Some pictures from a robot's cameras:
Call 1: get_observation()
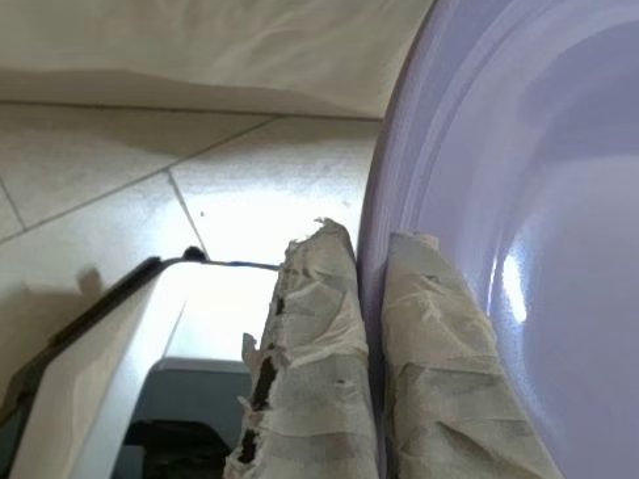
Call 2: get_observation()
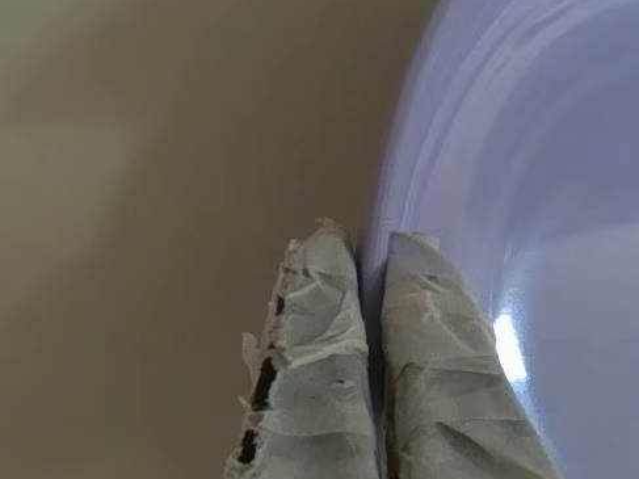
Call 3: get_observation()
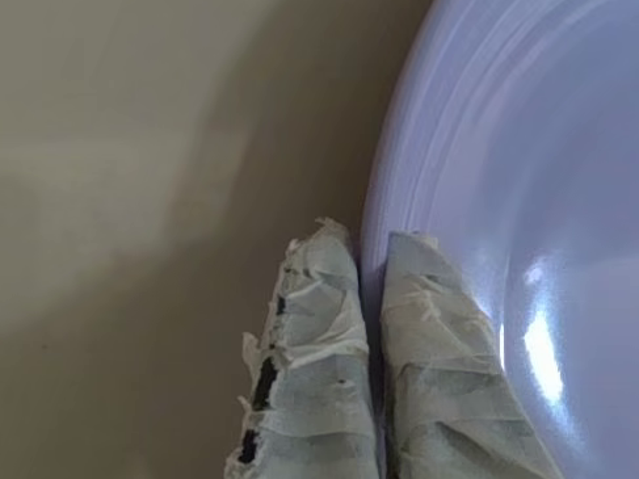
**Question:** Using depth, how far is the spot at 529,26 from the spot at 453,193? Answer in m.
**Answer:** About 0.037 m

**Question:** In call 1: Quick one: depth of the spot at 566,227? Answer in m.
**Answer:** About 0.171 m

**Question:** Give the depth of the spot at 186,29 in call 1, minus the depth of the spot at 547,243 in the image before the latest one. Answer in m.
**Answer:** 0.459 m

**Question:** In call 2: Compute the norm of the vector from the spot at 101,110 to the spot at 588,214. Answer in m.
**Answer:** About 0.106 m

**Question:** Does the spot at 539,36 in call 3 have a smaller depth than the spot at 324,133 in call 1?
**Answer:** Yep

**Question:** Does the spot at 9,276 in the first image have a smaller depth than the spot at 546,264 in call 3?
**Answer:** Nope

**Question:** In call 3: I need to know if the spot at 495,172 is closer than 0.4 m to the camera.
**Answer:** Yep

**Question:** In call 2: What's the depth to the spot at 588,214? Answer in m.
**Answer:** About 0.179 m

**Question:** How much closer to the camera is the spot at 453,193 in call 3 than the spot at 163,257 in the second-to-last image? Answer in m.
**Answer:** 0.029 m

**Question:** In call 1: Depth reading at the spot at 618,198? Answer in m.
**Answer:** About 0.176 m

